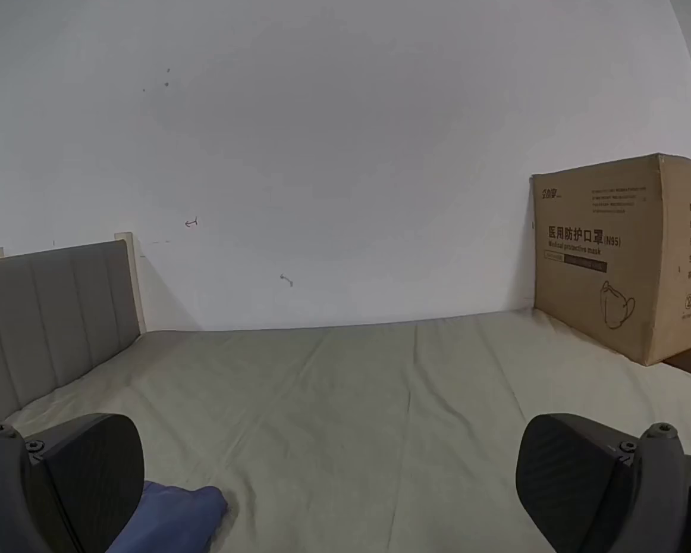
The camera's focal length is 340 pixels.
Who's closer to the camera, the surface at column 502, row 358 or the surface at column 304, row 223?

The surface at column 502, row 358.

Distance, the surface at column 304, row 223 to the surface at column 167, row 150? Measure in inches.

Approximately 22.9 inches.

The surface at column 131, row 240 is how far from the camera? Measure in inches.

Approximately 43.3 inches.

Say the depth of the surface at column 167, row 150. Measure in inches.

Approximately 41.8 inches.

I'd like the distance from the camera to the surface at column 270, row 290. Measure in inches.

Approximately 45.8 inches.

Less than 66 inches from the camera: is that where the surface at column 223, row 341 is?

Yes.

How far does the surface at column 596, row 396 lie from the point of view of this shot? Measure in inches.

Approximately 21.2 inches.

I want to know how far the surface at column 131, row 240 is from the surface at column 596, row 396. Measure in inches.

Approximately 58.2 inches.

